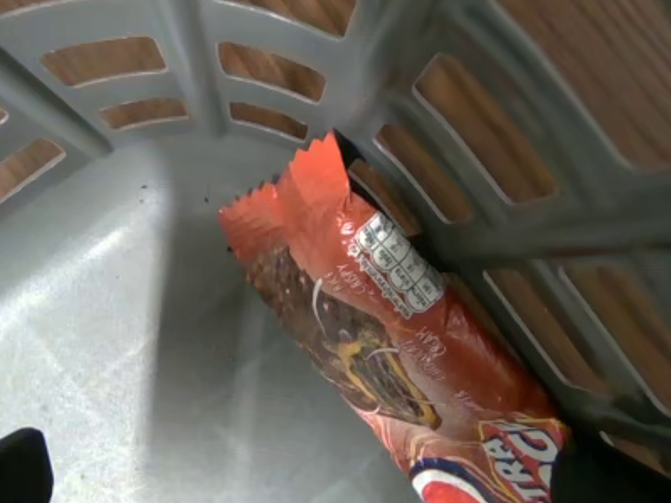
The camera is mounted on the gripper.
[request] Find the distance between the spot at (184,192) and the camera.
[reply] Roughly 12.6 centimeters
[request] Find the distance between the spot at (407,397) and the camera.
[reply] Roughly 10.7 centimeters
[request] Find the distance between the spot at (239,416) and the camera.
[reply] Roughly 12.9 centimeters
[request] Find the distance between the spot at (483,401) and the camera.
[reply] Roughly 9.9 centimeters
